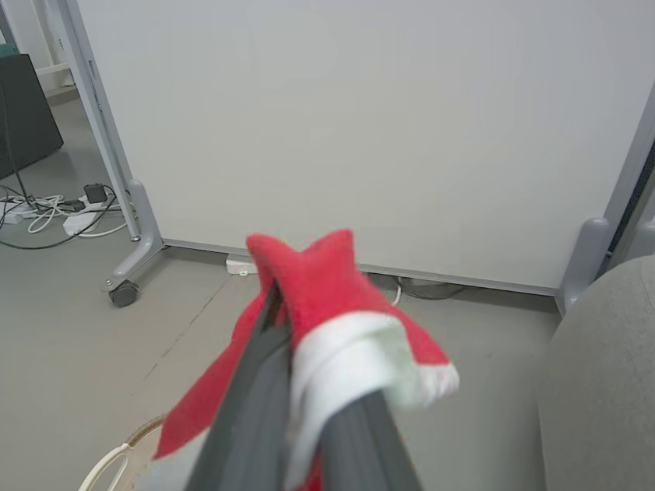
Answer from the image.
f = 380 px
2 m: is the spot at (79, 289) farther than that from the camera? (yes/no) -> No.
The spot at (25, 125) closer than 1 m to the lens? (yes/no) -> No.
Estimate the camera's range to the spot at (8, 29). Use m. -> 1.770 m.
